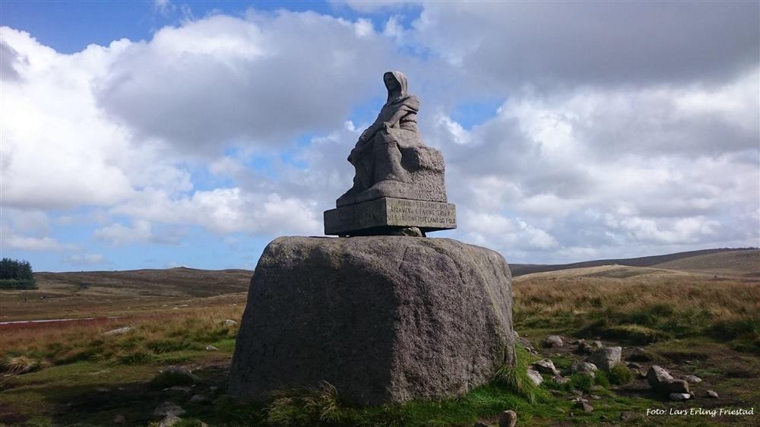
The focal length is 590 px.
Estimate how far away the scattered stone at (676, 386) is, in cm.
750.8
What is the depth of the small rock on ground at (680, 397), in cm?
734.8
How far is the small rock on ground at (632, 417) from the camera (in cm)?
652.7
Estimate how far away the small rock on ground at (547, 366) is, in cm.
882.0
